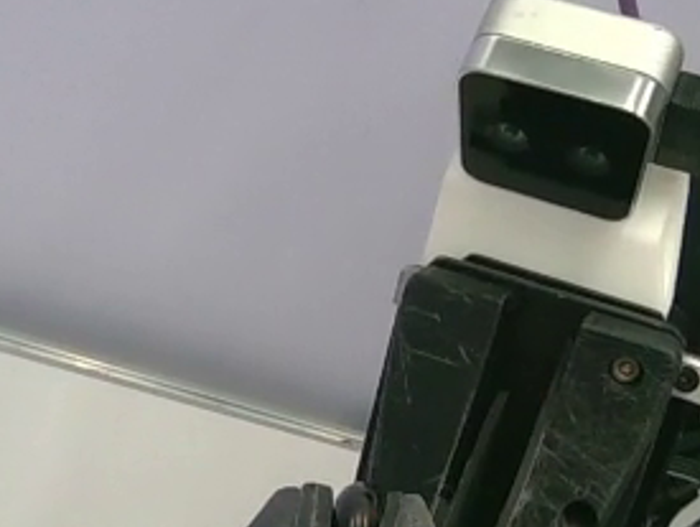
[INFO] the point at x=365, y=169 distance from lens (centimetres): 72.1
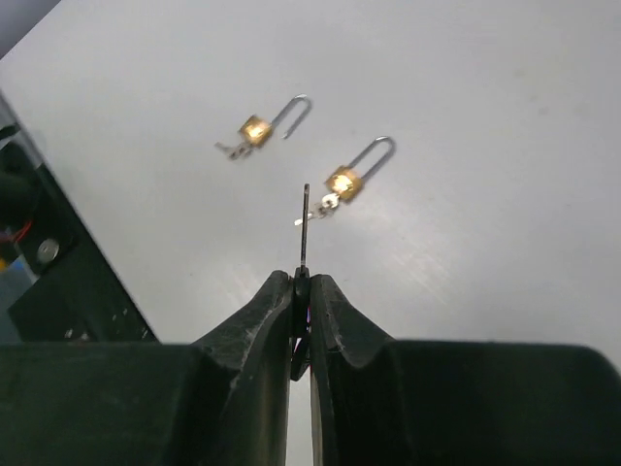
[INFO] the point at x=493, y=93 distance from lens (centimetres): 37.4
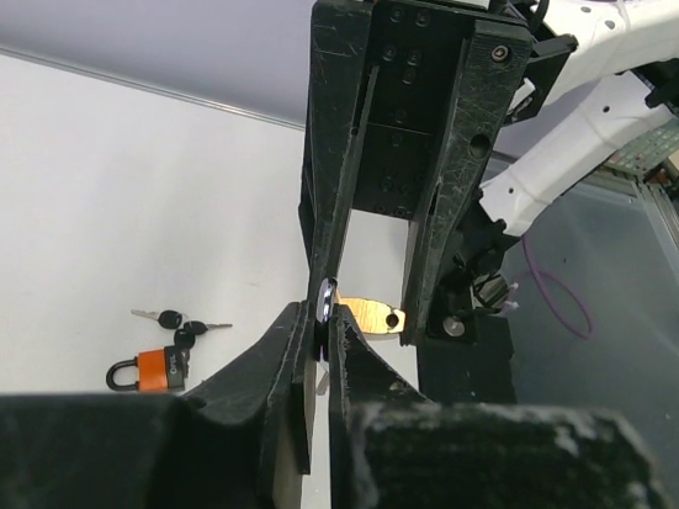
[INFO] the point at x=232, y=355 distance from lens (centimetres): 52.9
